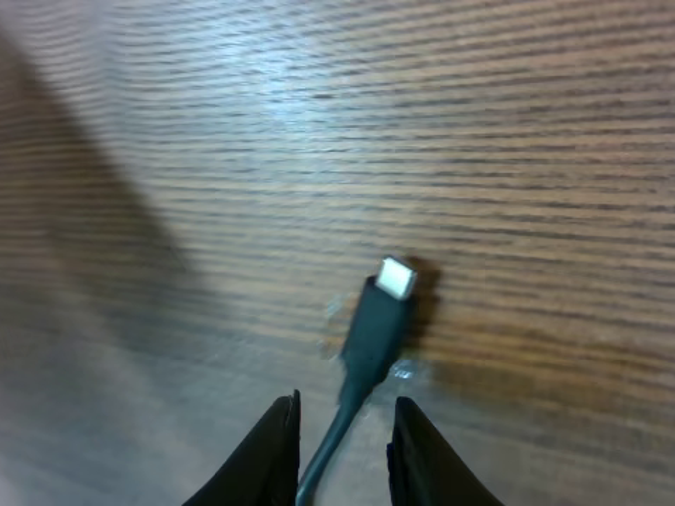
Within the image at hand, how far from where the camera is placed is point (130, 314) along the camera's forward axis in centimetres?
14.6

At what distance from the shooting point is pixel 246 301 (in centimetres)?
12.4

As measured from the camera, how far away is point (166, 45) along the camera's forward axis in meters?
0.12

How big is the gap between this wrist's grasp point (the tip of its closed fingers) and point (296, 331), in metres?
0.03

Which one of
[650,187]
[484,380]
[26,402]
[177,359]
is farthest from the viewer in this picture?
[26,402]

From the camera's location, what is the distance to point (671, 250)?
81mm

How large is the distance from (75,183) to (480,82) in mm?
123

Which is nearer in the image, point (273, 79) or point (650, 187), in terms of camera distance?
point (650, 187)

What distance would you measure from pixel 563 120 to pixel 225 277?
0.294 feet

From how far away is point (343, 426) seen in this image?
4.63 inches

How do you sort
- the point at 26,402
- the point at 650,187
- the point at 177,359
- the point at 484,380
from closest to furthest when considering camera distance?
the point at 650,187 → the point at 484,380 → the point at 177,359 → the point at 26,402

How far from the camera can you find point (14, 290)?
170 millimetres

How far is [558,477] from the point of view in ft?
0.32

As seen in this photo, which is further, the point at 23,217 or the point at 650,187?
the point at 23,217

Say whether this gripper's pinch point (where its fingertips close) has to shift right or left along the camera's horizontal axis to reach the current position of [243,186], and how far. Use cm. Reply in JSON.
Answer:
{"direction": "left", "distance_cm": 2.5}

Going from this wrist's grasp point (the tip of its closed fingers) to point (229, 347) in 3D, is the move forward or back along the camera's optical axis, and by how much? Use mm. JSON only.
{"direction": "forward", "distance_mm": 36}

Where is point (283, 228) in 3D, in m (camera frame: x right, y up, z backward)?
(-0.013, 0.006, -0.115)

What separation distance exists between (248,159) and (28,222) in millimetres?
95

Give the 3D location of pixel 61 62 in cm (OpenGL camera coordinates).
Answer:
(-8.2, 5.6, -13.5)

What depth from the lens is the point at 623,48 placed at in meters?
0.08

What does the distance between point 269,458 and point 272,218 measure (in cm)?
6.3

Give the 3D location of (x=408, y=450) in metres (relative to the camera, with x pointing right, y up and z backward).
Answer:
(0.011, -0.032, -0.073)

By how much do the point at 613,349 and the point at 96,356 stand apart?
155 mm

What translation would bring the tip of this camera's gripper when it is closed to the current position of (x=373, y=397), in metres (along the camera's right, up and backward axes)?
(0.007, -0.002, -0.020)

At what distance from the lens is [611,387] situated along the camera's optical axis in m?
0.09

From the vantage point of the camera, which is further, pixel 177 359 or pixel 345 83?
pixel 177 359
